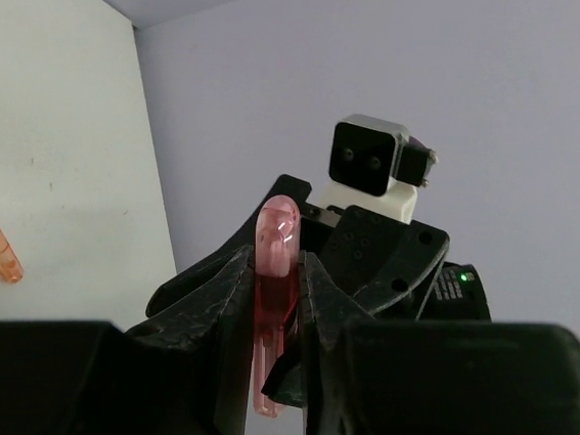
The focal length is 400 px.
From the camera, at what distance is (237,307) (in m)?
0.09

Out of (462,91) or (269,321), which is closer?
(269,321)

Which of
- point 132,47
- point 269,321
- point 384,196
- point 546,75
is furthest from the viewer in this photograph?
point 132,47

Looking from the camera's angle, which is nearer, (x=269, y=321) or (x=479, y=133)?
(x=269, y=321)

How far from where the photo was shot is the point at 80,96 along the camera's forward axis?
1.886 ft

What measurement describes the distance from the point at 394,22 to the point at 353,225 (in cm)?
60.7

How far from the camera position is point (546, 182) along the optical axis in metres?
0.66

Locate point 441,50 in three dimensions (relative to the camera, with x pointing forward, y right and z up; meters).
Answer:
(0.686, 0.262, 0.289)

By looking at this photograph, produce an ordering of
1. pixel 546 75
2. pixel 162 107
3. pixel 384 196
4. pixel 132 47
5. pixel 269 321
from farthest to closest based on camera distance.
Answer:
1. pixel 162 107
2. pixel 132 47
3. pixel 546 75
4. pixel 384 196
5. pixel 269 321

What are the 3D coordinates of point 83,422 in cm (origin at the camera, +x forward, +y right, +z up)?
(3.0, -1.6, -1.5)

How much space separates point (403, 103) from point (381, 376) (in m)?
0.73

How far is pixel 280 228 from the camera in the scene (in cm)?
12.5

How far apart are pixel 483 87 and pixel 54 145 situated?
2.177 feet

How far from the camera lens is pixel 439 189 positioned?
698 mm

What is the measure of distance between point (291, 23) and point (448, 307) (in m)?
0.64

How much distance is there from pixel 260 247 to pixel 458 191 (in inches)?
25.32

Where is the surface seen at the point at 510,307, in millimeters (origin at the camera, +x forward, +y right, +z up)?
(682, 379, -154)

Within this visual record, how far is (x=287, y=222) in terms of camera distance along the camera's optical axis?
0.414ft

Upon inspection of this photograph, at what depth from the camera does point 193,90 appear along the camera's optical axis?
0.79 meters

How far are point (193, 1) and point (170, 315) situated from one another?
79.8cm

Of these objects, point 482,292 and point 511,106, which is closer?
point 482,292

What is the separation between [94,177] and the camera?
1.892 feet

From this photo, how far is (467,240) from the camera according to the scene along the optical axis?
2.270 ft
